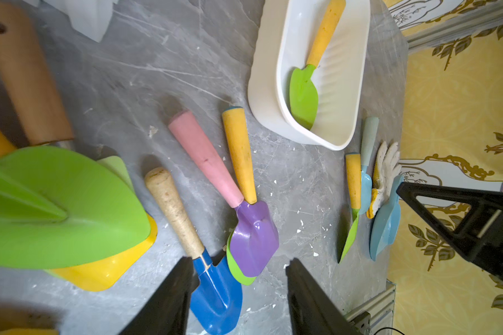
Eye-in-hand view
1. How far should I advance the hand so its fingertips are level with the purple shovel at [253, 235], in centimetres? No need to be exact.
9 cm
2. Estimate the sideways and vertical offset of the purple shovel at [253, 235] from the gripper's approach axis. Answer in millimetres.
right 21 mm, then down 74 mm
